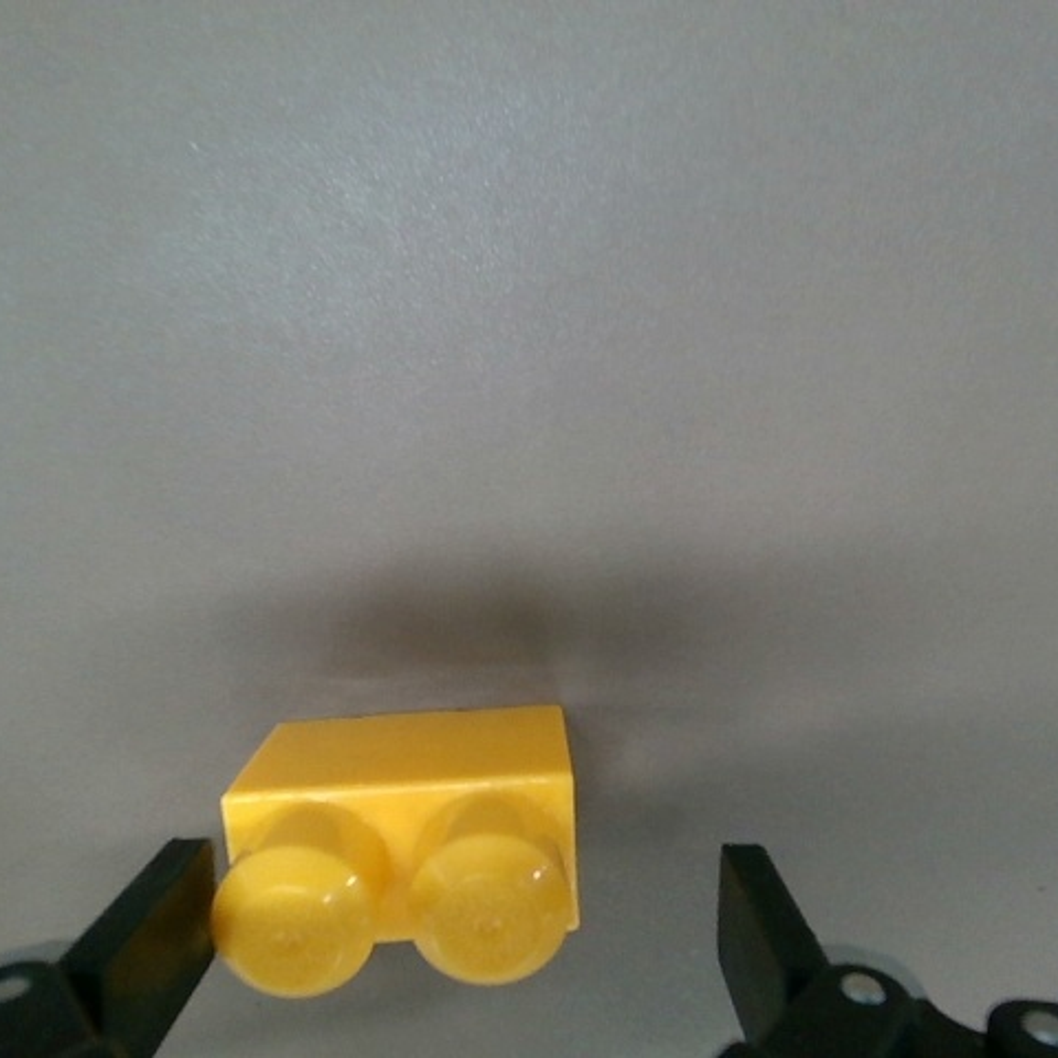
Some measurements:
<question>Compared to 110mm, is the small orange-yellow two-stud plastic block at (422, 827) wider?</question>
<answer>No</answer>
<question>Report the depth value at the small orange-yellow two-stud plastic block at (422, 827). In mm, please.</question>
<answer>153mm, roughly.</answer>
